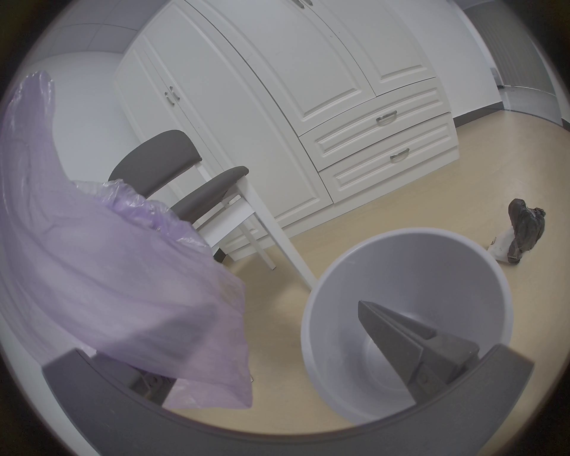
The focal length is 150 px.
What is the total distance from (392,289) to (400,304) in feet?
0.190

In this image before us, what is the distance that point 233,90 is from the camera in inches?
20.92

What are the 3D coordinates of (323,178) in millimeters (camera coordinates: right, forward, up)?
(184, 703, 239)

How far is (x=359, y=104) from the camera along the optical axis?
1.646 feet

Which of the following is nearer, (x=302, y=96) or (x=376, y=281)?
(x=376, y=281)

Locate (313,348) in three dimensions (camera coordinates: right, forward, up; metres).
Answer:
(0.030, 0.141, -0.130)

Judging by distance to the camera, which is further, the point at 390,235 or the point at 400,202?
the point at 400,202

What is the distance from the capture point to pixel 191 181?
79.3cm

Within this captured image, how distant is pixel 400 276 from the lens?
21.5 centimetres

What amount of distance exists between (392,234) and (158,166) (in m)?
0.725

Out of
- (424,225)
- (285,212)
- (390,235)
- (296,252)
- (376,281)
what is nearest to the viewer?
(390,235)

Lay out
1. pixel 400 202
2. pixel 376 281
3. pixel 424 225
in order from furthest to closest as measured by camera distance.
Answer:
1. pixel 400 202
2. pixel 424 225
3. pixel 376 281

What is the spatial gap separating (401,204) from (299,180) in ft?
1.591

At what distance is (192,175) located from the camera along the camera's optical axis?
2.537 ft

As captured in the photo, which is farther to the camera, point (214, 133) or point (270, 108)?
point (214, 133)

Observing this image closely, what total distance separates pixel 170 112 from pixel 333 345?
1132 millimetres

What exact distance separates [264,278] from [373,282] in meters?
0.575

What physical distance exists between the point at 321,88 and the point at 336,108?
4.38 inches

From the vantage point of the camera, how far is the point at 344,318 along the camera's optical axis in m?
0.224

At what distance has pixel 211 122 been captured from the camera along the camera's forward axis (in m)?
0.614

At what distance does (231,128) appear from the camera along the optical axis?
0.626 meters

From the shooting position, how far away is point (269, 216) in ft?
1.029

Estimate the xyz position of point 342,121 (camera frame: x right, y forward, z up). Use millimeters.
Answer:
(242, 551, 455)
